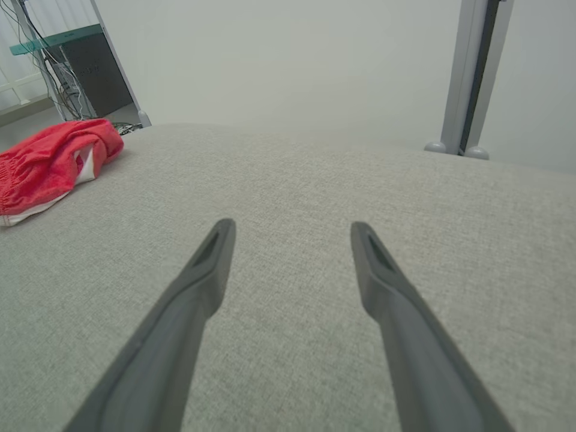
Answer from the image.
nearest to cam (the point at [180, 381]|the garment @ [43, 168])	The point at [180, 381]
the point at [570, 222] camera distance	18.9 centimeters
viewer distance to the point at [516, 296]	15.0 centimeters
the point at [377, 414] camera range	12.0 centimeters
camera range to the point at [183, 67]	81.5 centimeters
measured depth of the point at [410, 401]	6.1 centimeters
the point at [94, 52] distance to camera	166.9 centimeters
